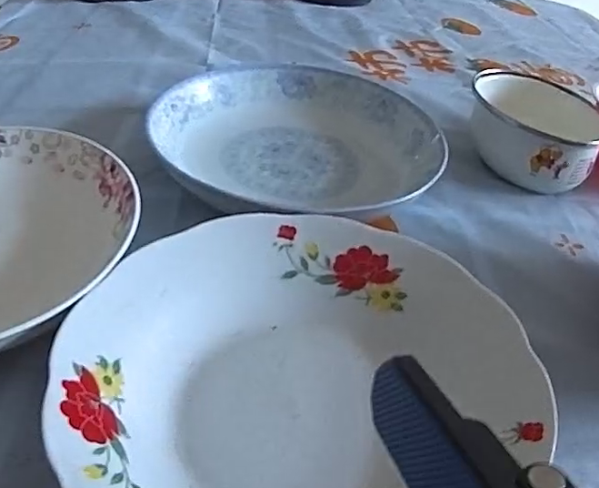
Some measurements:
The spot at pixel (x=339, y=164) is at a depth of 34 cm.
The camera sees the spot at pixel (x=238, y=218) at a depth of 24 cm.
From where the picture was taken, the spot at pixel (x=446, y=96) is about 45 cm away.
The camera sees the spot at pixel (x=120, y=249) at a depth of 22 cm.
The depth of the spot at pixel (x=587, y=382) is 23 cm.
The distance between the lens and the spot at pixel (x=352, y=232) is 25 cm.
